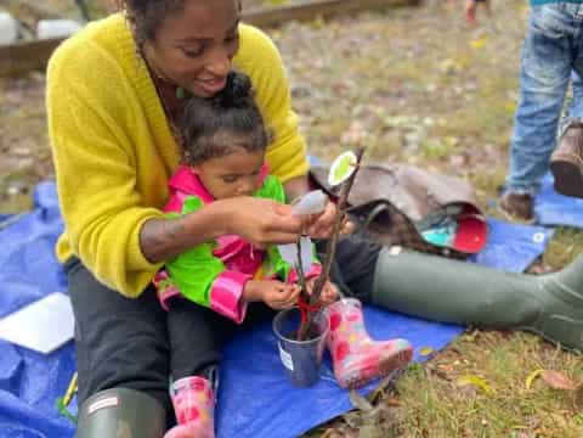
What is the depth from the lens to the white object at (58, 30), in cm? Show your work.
Opposite edges: (36, 30), (81, 26)
Actual size parallel to the image plane ≈ 35.1 cm
Size in pixels = √((81 − 36)² + (30 − 26)²) = 45 px
Focal length ≈ 600 px
Depth = focal length × actual size / size in pixels = 600 × 35.1 / 45 = 468.0 cm
